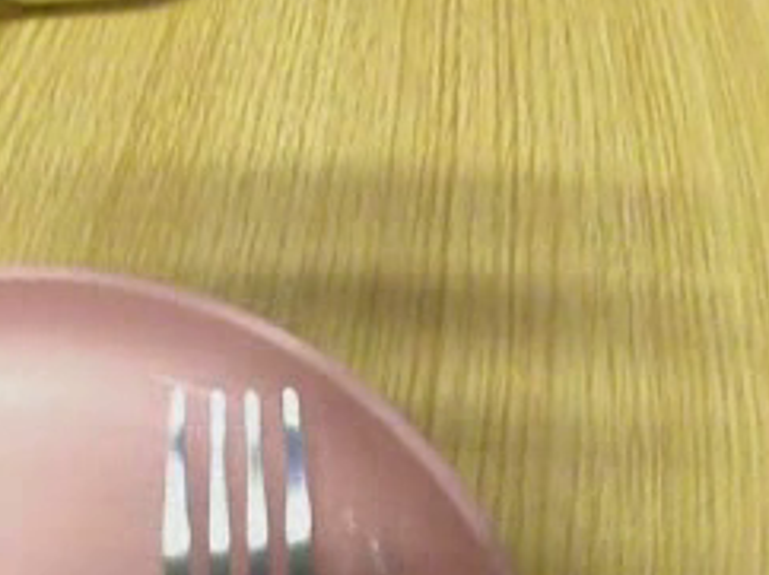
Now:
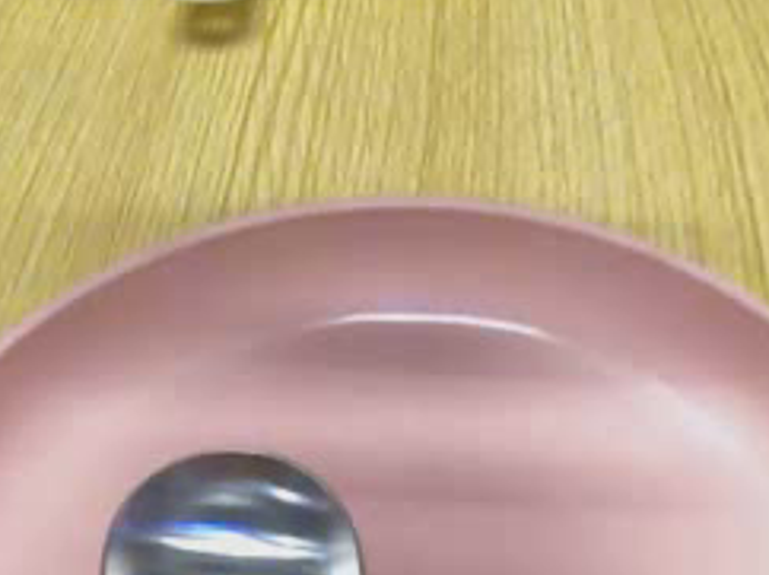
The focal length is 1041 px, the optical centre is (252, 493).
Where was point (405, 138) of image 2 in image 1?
[93, 180]
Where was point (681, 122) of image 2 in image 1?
[392, 152]
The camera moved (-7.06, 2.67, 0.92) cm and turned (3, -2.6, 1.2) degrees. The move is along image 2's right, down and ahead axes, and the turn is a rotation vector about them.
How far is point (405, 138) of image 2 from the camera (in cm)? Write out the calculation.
Same point in image 1: (93, 180)
Lens distortion: too large to triangulate
Depth by eye ≈ 25.3 cm
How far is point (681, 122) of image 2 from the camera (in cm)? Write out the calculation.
Same point in image 1: (392, 152)
Lens distortion: too large to triangulate
Depth by eye ≈ 25.0 cm
